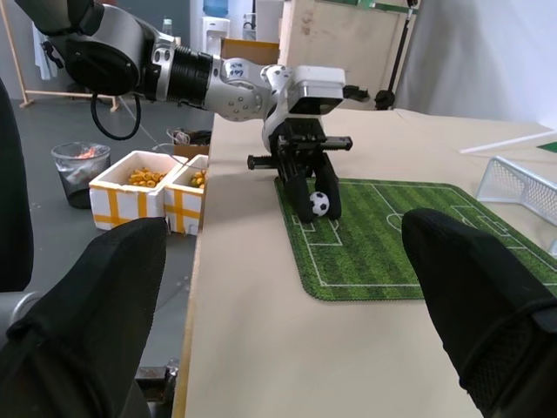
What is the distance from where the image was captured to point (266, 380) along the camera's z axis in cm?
17.7

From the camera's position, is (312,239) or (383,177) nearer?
(312,239)

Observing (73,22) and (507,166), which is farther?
(507,166)

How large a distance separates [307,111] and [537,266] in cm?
24.3

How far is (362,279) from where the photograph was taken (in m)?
0.252

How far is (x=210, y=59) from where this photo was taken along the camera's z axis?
1.217 feet

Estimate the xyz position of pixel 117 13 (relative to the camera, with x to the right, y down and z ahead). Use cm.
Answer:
(-14.6, -18.3, 31.9)

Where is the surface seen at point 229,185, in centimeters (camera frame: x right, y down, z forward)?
(-4.6, -2.4, 36.5)

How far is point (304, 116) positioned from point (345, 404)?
25.7cm

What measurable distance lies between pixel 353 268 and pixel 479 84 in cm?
103.9

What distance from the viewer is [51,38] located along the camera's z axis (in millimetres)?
303

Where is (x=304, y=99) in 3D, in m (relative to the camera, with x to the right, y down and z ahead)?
(0.028, -0.097, 0.307)

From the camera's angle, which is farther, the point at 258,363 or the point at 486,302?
the point at 258,363

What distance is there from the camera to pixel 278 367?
0.604 ft

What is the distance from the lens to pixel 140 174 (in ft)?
4.998

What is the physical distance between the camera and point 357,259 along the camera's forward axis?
0.274 m

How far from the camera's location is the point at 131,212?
1.366 meters

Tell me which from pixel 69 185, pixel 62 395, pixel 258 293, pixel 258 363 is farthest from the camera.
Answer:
pixel 69 185

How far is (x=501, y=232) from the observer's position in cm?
33.3

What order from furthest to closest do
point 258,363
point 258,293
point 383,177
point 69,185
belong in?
1. point 69,185
2. point 383,177
3. point 258,293
4. point 258,363

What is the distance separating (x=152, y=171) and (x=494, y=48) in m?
1.375

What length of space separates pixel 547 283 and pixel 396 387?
0.594 ft
